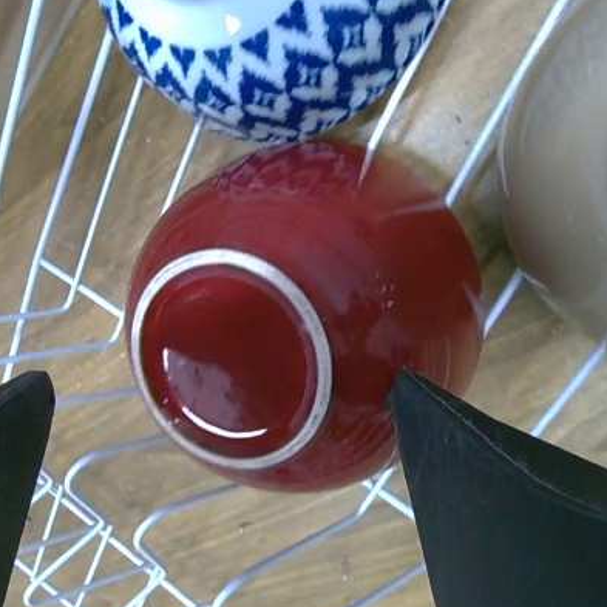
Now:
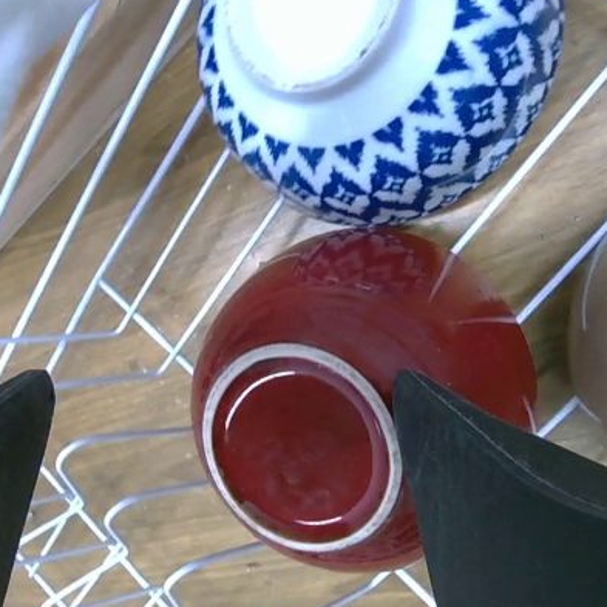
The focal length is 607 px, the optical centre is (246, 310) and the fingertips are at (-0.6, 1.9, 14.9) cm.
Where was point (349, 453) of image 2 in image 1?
[281, 354]
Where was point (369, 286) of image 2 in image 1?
[295, 190]
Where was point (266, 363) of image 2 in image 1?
[185, 276]
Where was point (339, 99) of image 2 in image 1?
out of view
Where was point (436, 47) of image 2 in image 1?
out of view
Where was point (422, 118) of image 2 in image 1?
out of view
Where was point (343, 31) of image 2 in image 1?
out of view
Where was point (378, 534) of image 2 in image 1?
[321, 435]
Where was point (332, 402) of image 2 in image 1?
[259, 305]
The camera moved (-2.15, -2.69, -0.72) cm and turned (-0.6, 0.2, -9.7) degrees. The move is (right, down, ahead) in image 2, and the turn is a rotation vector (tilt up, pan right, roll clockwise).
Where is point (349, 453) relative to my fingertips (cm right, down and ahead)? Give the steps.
Same point in image 1: (281, 354)
Lens distortion: small
With the camera's turn undone = (281, 354) rotated by (0.6, -0.2, 9.7) degrees = (271, 353)
Parallax in y = 353 - 453 = -100 px
Pixels from centre = 353 - 310 = 43 px
Depth = (focal length * move down - pixels from centre * move ahead) / parallax = (607 * (-2.69) - 43 * (-0.72)) / (-100) = (-1632.83 - (-30.96)) / (-100) = -1601.87 / (-100) = 16.0 cm
Right of the camera = (x - centre x) * depth / focal length = (349 - 246) * 16.0 / 607 = 2.7 cm
Down from the camera = (y - centre y) * depth / focal length = (453 - 310) * 16.0 / 607 = 3.8 cm
Offset = (right, down, depth) - fingertips = (2.7, 3.8, 16.0) - (-0.6, 1.9, 14.9) = (3.3, 1.9, 1.1) cm
Between the fingers? no
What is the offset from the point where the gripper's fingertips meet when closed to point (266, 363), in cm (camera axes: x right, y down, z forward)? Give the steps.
Same point in image 1: (185, 276)
Lens distortion: small
With the camera's turn undone = (185, 276) rotated by (0.6, -0.2, 9.7) degrees = (190, 260)
Parallax in y = 260 - 363 = -103 px
Pixels from centre = 260 - 310 = -50 px
Depth = (focal length * move down - pixels from centre * move ahead) / parallax = (607 * (-2.69) - (-50) * (-0.72)) / (-103) = (-1632.83 - 36) / (-103) = -1668.83 / (-103) = 16.2 cm
Right of the camera = (x - centre x) * depth / focal length = (266 - 246) * 16.2 / 607 = 0.5 cm
Down from the camera = (y - centre y) * depth / focal length = (363 - 310) * 16.2 / 607 = 1.4 cm
Offset = (right, down, depth) - fingertips = (0.5, 1.4, 16.2) - (-0.6, 1.9, 14.9) = (1.1, -0.5, 1.3) cm
Between the fingers? maybe
